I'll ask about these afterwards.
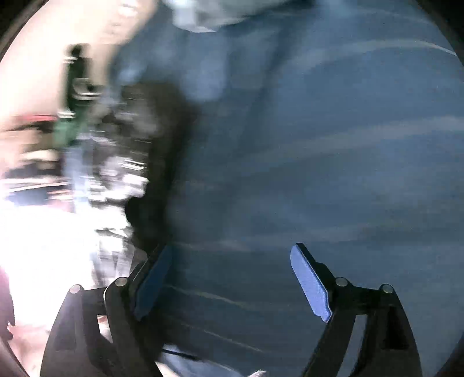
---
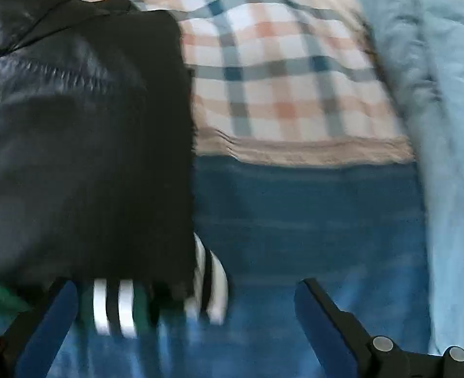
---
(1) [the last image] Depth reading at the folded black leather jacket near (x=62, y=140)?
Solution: ~7.5 in
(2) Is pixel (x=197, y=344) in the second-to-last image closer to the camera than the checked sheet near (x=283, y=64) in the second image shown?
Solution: yes
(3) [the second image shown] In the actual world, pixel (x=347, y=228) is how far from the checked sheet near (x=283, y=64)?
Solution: ~10.7 in
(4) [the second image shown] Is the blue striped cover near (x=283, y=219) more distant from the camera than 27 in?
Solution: no
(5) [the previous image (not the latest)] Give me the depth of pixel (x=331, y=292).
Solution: ~2.4 in
